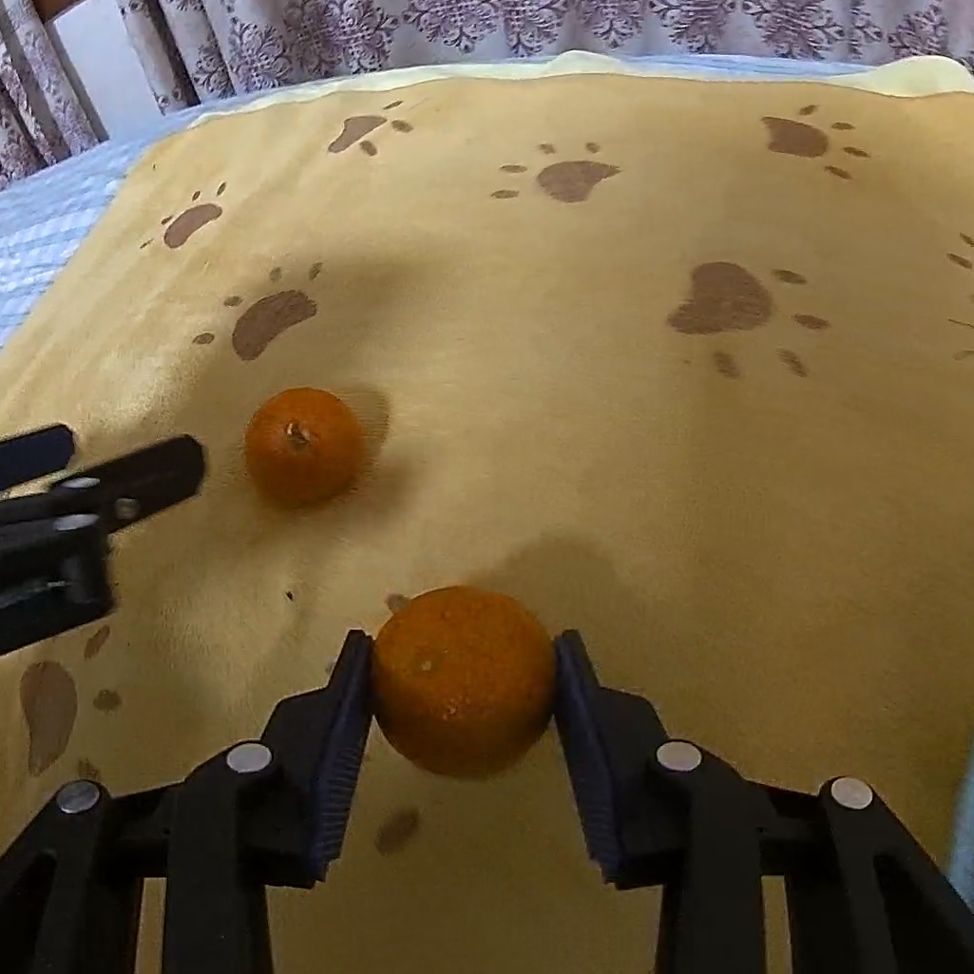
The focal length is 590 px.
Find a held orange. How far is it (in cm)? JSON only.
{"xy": [463, 695], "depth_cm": 9.9}
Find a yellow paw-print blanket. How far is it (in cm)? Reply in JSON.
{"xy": [561, 469], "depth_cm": 17.1}
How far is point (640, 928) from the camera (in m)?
0.103
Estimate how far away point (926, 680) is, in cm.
10.9
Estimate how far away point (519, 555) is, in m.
0.161
